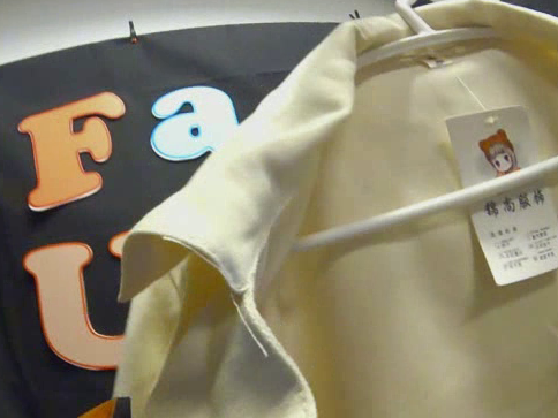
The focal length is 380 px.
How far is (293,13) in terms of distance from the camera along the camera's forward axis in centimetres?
167.2

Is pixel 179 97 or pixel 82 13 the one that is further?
pixel 82 13

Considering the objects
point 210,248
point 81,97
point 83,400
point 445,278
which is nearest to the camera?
point 210,248

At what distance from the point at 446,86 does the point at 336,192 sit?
10.3 centimetres

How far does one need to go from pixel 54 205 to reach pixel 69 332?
334 millimetres

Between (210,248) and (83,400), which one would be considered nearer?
(210,248)

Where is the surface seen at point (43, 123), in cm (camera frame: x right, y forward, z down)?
(-58.2, 77.9, -26.4)

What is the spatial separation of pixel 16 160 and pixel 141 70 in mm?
445

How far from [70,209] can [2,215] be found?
18.5 cm

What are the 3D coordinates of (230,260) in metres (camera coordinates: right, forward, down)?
(-0.013, 0.101, 0.016)

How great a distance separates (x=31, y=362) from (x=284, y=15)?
1916mm

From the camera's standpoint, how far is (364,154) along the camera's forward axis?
19.7 centimetres

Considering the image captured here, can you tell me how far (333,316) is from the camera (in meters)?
0.177

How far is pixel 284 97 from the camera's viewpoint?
0.163m

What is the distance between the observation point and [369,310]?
0.564ft

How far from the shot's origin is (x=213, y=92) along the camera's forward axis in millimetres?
900

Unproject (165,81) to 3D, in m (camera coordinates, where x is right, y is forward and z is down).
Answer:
(-0.283, 0.912, -0.399)

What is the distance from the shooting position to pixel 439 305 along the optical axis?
6.85 inches

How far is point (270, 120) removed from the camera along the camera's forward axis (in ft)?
0.497

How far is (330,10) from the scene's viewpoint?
5.837 ft

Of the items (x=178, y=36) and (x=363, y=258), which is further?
(x=178, y=36)

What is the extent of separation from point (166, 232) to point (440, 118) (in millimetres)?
171

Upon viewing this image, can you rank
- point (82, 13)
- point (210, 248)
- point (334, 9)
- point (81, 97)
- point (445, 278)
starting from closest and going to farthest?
point (210, 248) < point (445, 278) < point (81, 97) < point (82, 13) < point (334, 9)
